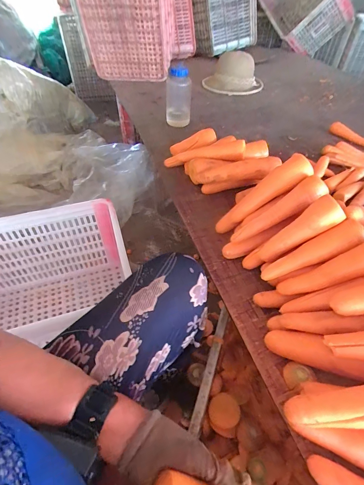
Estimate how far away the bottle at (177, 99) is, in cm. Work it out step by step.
Opposite edges: (179, 63), (179, 128)
True size: about 20.9 cm
Size in pixels = 128 - 63 = 65 px
Focal length: about 280 px
Distance = focal length * true size / size in pixels = 280 * 20.9 / 65 = 90.0 cm
